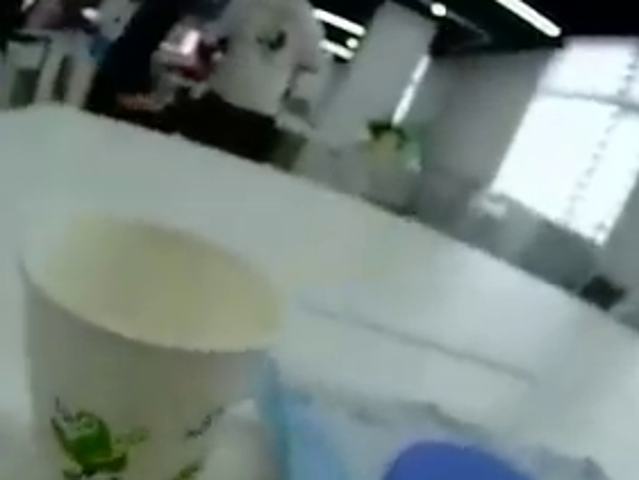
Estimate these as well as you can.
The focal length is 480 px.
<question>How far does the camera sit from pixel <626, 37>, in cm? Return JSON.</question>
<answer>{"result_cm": 318.6}</answer>
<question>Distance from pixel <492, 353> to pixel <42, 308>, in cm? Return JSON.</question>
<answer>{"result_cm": 39.1}</answer>
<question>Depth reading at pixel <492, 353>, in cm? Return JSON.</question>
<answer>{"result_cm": 40.5}</answer>
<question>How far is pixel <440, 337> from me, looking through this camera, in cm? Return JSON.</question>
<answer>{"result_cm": 39.0}</answer>
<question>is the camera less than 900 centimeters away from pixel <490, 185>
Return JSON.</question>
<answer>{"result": true}</answer>
